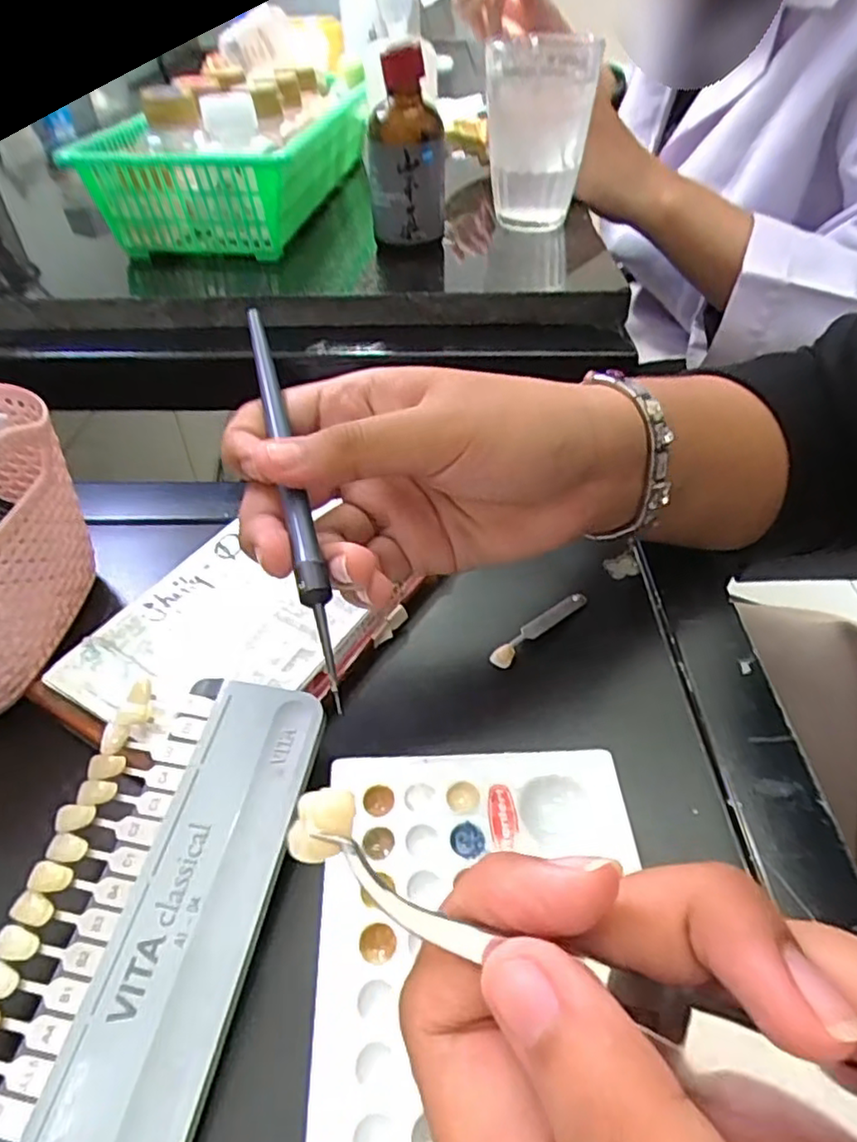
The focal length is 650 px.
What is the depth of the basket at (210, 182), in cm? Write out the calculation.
Opposite edges: (55, 163), (363, 120)
True size ≈ 21.4 cm
Apparent size = √((363 - 55)² + (163 - 120)²) = 311 px
Distance = focal length × true size / apparent size = 650 × 21.4 / 311 = 44.7 cm
